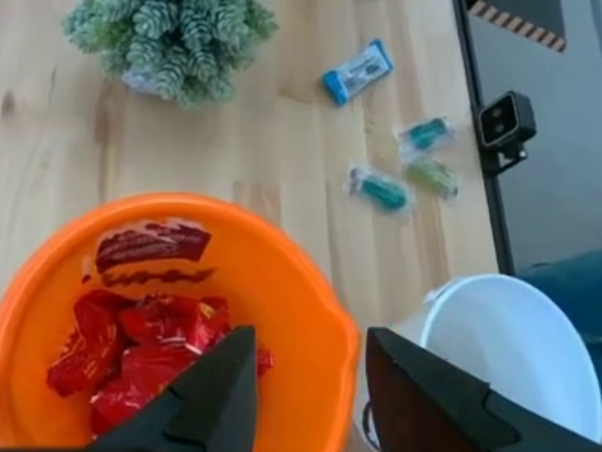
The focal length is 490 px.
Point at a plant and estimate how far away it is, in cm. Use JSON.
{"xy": [176, 33], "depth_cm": 31.0}
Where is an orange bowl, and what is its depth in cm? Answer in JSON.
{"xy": [226, 255], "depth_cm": 27.7}
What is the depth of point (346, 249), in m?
0.42
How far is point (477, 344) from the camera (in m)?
0.39
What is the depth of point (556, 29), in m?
2.13
